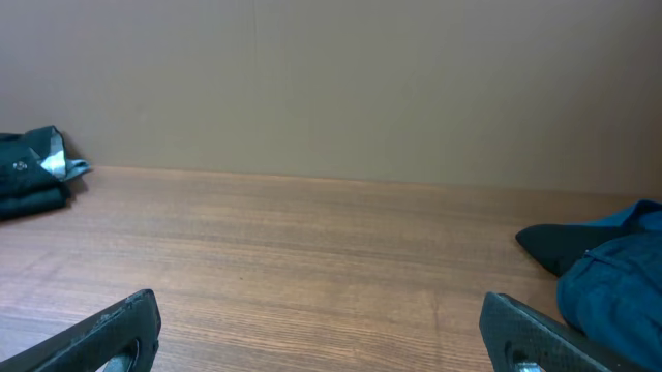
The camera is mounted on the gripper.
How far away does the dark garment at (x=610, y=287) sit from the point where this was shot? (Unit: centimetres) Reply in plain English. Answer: The dark garment at (x=610, y=287) lies at roughly 29.3 centimetres from the camera.
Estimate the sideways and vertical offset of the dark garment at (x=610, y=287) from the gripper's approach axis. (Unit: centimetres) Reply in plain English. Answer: The alignment correction needed for the dark garment at (x=610, y=287) in the gripper frame is 24.8 centimetres right and 13.3 centimetres down.
